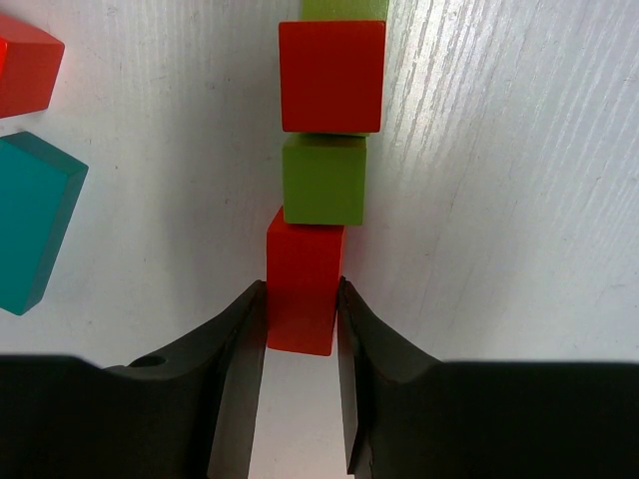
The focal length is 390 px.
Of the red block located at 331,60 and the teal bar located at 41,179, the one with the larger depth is the teal bar.
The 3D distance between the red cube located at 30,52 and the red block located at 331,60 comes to 95 millimeters.
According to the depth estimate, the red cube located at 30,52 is 117 millimeters from the camera.
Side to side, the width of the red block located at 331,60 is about 24 millimeters.
